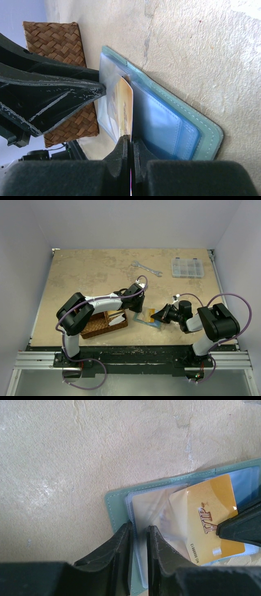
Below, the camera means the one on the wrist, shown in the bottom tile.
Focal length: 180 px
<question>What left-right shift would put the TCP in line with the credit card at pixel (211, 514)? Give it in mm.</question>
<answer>Right 63 millimeters</answer>
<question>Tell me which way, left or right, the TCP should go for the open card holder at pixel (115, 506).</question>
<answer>Left</answer>
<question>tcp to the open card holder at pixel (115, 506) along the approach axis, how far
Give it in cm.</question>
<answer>1.4 centimeters</answer>
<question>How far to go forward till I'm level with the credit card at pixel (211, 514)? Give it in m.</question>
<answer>0.015 meters</answer>
